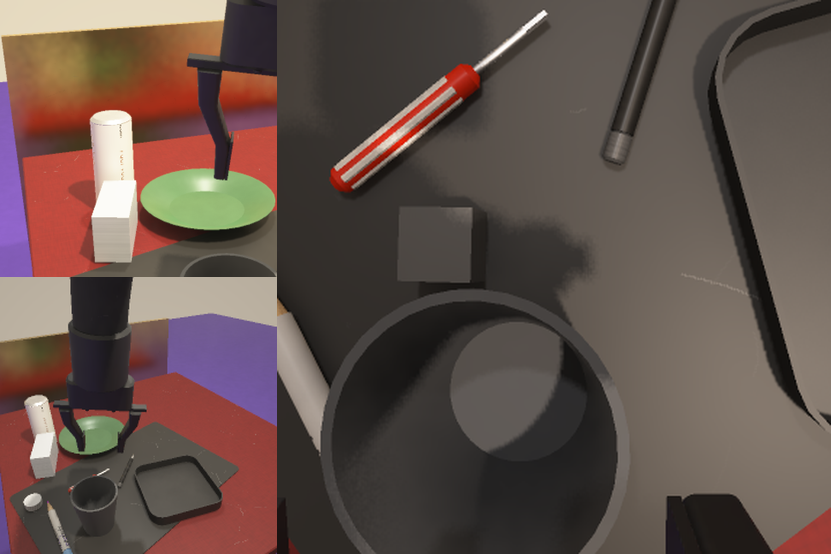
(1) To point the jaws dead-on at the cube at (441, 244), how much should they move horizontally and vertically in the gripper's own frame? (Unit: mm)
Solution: Jog 27 millimetres to the left and 15 millimetres up.
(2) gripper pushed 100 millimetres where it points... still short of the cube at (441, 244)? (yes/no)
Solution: yes
